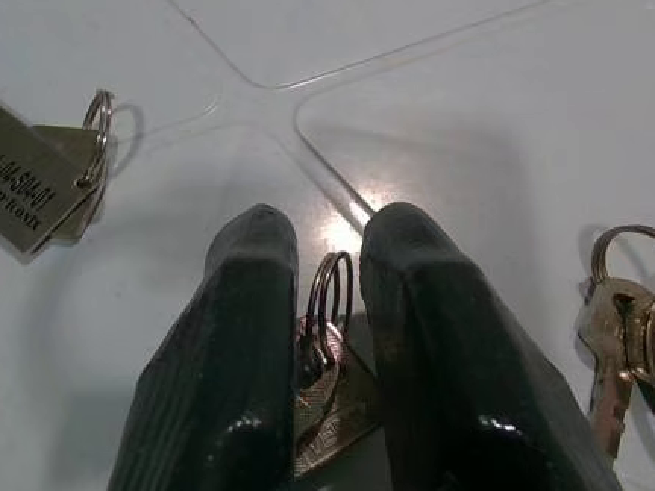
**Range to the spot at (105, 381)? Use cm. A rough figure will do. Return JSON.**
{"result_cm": 10}

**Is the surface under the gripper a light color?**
Yes, it's whitish grey.

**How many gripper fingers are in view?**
Two

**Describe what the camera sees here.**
Two dark gripper fingers straddle a bunch of keys on a pale, shiny surface, with metal tags on a ring at left and more keys at right.

